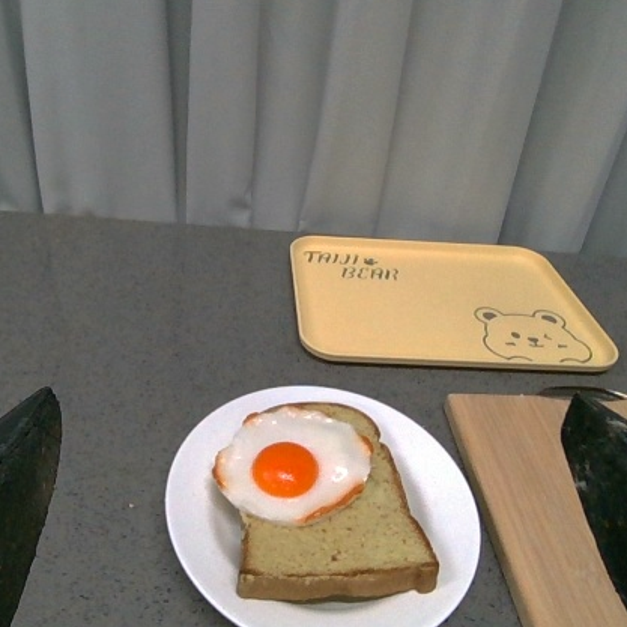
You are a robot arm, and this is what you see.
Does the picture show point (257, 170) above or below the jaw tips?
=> above
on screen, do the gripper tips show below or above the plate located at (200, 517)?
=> above
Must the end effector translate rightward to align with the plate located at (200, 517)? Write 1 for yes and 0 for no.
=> 0
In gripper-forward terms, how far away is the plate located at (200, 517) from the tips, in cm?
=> 17.4
